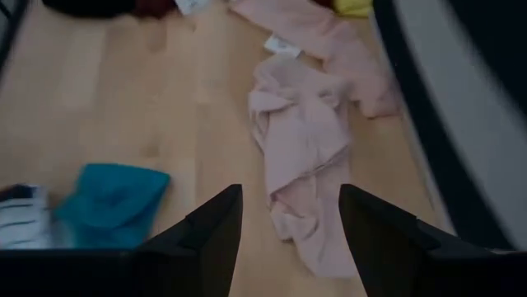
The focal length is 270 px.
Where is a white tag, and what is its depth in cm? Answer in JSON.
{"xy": [277, 45], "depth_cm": 37.6}
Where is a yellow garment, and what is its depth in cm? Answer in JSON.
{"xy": [361, 11], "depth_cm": 40.4}
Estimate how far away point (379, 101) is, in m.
0.339
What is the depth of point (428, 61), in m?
0.252
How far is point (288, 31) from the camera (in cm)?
38.6
